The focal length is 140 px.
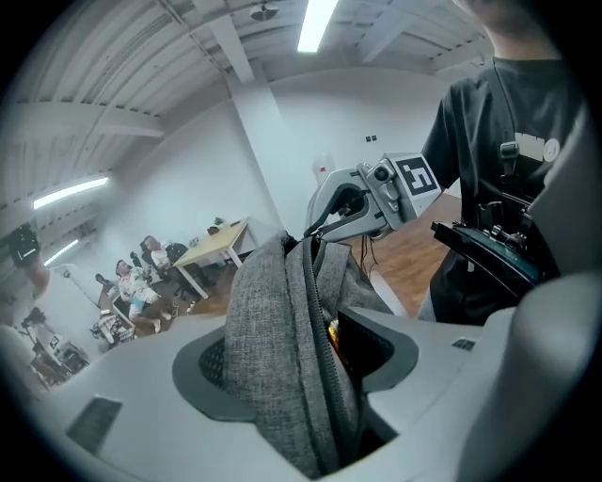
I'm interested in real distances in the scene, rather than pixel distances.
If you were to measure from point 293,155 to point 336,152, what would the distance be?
2.303ft

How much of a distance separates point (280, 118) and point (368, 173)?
2.103m

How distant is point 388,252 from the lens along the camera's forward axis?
1730 millimetres

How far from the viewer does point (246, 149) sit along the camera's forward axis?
180.8 centimetres

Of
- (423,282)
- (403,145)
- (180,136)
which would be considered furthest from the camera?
(403,145)

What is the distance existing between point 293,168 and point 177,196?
6.369ft

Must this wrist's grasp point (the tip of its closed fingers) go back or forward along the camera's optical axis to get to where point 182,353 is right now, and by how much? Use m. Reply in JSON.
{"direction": "back", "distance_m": 0.050}

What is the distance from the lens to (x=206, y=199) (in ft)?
6.685

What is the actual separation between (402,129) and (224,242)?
11.493 feet

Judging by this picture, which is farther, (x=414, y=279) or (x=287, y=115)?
(x=287, y=115)

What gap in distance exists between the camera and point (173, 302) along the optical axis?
6.287 ft

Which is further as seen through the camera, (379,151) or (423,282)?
(379,151)

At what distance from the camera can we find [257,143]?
167.6cm

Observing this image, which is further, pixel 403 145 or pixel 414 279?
pixel 403 145

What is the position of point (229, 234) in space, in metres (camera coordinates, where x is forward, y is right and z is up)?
(1.797, -0.885, 0.060)

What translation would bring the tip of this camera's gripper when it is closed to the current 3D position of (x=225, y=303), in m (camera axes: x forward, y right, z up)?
(1.612, -0.972, -0.816)

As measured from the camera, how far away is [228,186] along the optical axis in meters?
2.020

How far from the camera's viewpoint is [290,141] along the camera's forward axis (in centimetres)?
175.6

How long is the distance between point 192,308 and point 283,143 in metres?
2.757

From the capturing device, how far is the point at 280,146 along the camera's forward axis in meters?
1.761

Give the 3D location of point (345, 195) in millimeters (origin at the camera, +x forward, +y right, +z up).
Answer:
(186, 67, 60)

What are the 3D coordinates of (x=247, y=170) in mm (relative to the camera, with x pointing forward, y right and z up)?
(1962, -731, 1027)

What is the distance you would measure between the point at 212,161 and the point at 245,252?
1.647m

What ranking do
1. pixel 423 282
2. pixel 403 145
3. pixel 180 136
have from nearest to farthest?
pixel 423 282
pixel 180 136
pixel 403 145

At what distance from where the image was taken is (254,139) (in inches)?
64.68

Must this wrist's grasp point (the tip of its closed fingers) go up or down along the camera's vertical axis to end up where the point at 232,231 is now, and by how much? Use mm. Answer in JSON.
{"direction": "up", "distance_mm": 170}

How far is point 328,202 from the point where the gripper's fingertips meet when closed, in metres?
0.120
